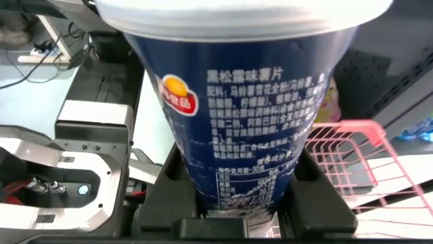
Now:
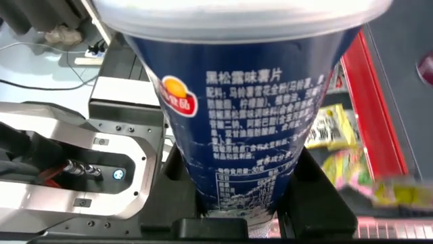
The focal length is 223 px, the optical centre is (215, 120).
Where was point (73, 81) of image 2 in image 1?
[15, 79]
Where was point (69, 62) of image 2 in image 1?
[11, 59]
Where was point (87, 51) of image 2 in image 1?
[33, 49]
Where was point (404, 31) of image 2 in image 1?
out of view
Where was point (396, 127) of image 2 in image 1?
out of view
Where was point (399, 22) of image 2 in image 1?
out of view
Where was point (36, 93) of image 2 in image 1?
out of view
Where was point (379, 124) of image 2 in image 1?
out of view
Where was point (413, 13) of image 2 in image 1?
out of view
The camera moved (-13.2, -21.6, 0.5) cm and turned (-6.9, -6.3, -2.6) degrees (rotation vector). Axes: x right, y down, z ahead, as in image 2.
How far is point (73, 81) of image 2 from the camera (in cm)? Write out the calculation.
In image 1: (15, 79)
Lens distortion: small
With the camera's turn undone = (15, 79) rotated by (6.9, 6.3, 2.6) degrees = (53, 47)
Disparity in y = 47 - 81 = -34 px
Pixels from centre = 47 - 120 = -73 px
Depth = (focal length * move down - pixels from centre * move ahead) / disparity = (223 * (-21.6) - (-73) * 0.5) / (-34) = (-4816.8 - (-36.5)) / (-34) = -4780.3 / (-34) = 140.6 cm
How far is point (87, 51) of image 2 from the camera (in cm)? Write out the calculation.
In image 1: (33, 49)
Lens distortion: small
With the camera's turn undone = (33, 49) rotated by (6.9, 6.3, 2.6) degrees = (67, 18)
Disparity in y = 18 - 51 = -33 px
Pixels from centre = 18 - 120 = -102 px
Depth = (focal length * move down - pixels from centre * move ahead) / disparity = (223 * (-21.6) - (-102) * 0.5) / (-33) = (-4816.8 - (-51)) / (-33) = -4765.8 / (-33) = 144.4 cm
